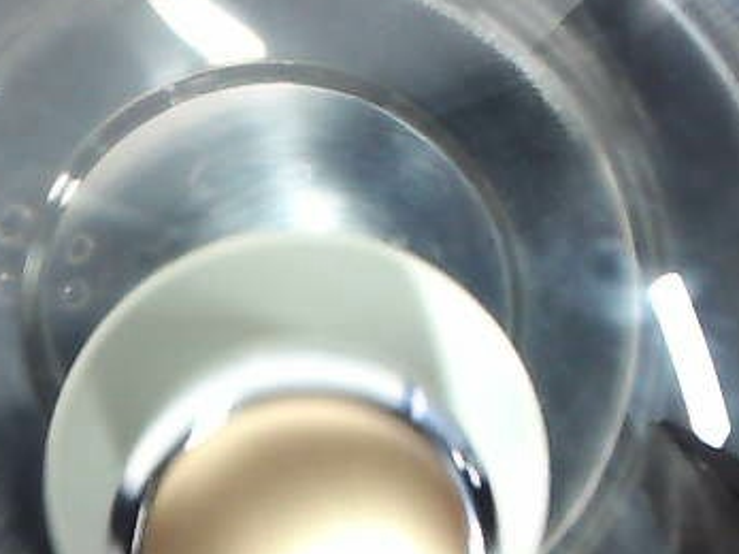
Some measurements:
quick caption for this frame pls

A blurry close-up of a rounded tan object with a shiny rim, in front of a pale disc and a grey metallic-looking surface with circular rings.

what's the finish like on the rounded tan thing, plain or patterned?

It looks smooth and plain, with a soft bright glare and no visible pattern.

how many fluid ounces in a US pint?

16 US fluid ounces

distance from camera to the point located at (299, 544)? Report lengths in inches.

4.3

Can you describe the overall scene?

The view is a blurry close-up of a shiny grey surface with concentric circular edges and bright reflections. A pale round disc sits low in the frame, with a smooth tan rounded object with a shiny rim in front of it. A few small ring-shaped spots show on the left, and there are bright white glare streaks at the top and right.

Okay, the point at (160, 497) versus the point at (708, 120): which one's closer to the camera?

point at (160, 497)

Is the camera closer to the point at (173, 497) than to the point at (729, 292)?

Yep.

